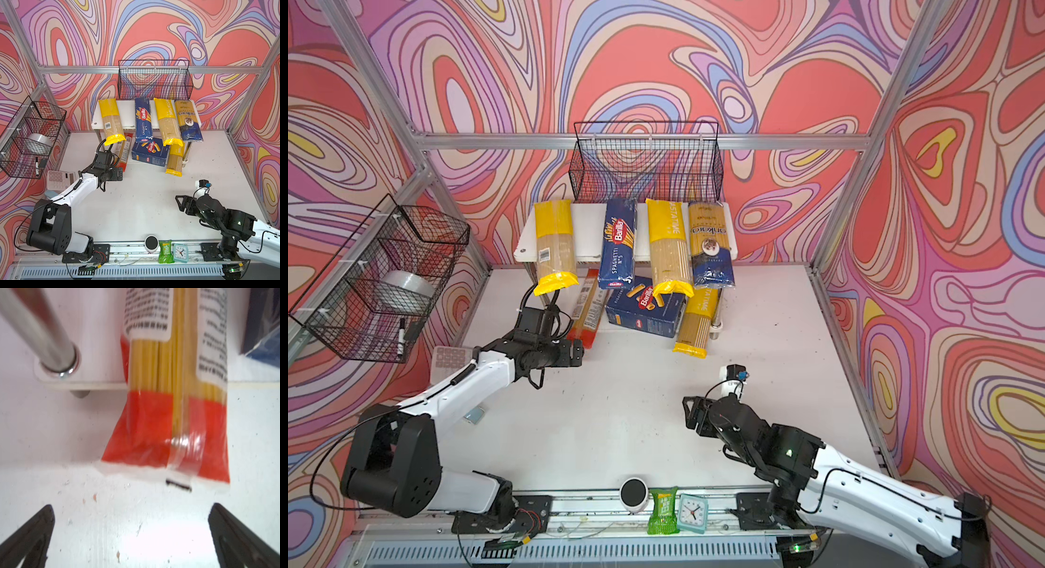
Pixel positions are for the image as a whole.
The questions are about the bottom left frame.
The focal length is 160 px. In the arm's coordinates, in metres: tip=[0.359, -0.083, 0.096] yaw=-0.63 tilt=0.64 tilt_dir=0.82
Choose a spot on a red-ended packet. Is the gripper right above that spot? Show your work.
Red-ended packet: pixel (167, 433)
Going straight down, the gripper lands at: (123, 486)
Offset right in the image ≈ 0.021 m
Offset up in the image ≈ 0.045 m
Image right, in the arm's axes = (cos(yaw), sin(yaw)) = (cos(-0.63), sin(-0.63)) = (0.808, -0.589)
Image up, in the arm's axes = (-sin(yaw), cos(yaw)) = (0.589, 0.808)
Move = offset right · image right + offset up · image up = 0.021 · (0.808, -0.589) + 0.045 · (0.589, 0.808) = (0.043, 0.024) m
New position = tip + move = (0.359, -0.083) + (0.043, 0.024) = (0.402, -0.059) m
Distance to move = √(0.043² + 0.024²) = 0.049 m
Lined up (within 0.02 m)? 0.049 ≥ 0.02, so no
